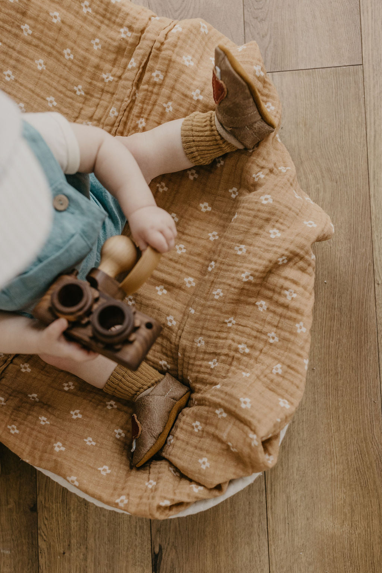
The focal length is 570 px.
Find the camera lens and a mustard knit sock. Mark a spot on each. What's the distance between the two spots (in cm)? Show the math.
Camera lens: pixel (112, 322), depth ≈ 46.4 cm
Mustard knit sock: pixel (131, 381), depth ≈ 63.6 cm
Difference across the image ≈ 7.7 cm
Depth difference = 63.6 − 46.4 = 17.2 cm
Distance = √(difference across the image² + depth difference²) = √(7.7² + 17.2²) = 18.8 cm
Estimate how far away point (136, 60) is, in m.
0.67
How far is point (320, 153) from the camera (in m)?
0.74
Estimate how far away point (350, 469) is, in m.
0.72
